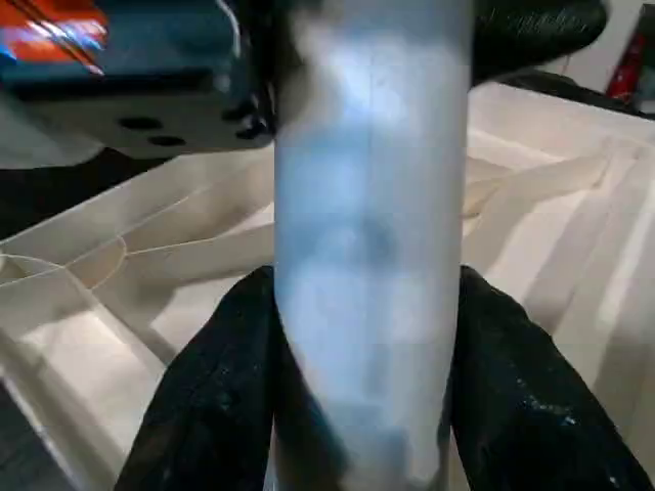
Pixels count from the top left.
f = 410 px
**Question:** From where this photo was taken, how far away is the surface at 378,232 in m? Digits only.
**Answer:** 0.075

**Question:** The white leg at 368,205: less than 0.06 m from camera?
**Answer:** Nope.

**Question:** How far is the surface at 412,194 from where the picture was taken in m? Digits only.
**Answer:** 0.075

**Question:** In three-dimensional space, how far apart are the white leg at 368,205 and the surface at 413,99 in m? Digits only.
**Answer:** 0.020

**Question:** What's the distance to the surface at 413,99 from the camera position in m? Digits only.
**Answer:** 0.072

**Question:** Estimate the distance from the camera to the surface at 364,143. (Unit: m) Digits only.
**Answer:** 0.073

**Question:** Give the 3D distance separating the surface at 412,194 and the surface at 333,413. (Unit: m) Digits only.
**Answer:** 0.045

